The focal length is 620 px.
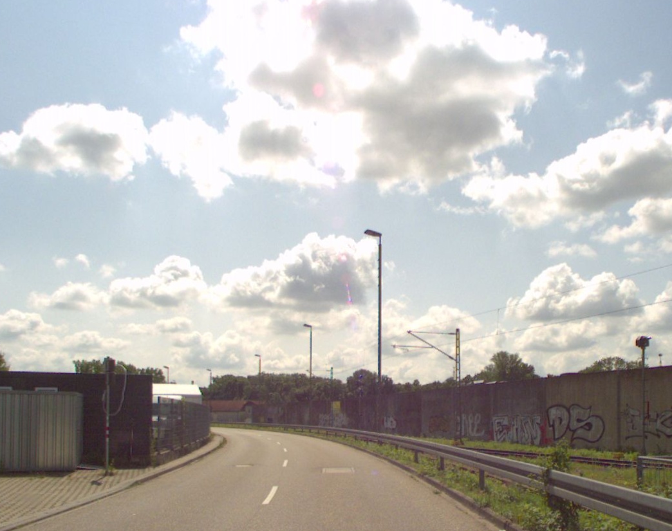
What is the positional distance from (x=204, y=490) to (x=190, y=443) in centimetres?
1465

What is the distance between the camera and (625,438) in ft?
93.9

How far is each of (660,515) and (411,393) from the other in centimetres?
5080

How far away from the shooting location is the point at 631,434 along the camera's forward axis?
28.1 meters

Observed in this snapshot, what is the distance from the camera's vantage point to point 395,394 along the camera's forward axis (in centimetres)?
5832

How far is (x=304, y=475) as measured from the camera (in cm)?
1615

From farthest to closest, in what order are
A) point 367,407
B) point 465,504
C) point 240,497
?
point 367,407
point 240,497
point 465,504

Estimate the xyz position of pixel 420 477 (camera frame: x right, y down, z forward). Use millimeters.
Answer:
(2139, 5139, 14819)

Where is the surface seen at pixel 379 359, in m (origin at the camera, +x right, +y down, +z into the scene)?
(2.08, 4.30, 29.01)

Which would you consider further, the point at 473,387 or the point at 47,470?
the point at 473,387

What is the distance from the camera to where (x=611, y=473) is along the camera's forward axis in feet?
56.7

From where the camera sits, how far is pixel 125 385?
2026cm

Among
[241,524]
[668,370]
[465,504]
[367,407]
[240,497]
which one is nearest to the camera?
[241,524]

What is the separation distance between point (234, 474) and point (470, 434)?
96.0 ft

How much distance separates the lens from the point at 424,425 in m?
51.0

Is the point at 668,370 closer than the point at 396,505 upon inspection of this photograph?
No

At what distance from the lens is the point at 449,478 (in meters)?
12.7

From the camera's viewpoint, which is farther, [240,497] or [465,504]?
[240,497]

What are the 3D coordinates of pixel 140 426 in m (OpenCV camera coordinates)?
(-6.40, 5.15, 20.12)

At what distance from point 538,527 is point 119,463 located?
49.8ft

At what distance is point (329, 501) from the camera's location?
436 inches

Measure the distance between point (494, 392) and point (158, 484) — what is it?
1168 inches

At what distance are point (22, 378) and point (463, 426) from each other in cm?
3216
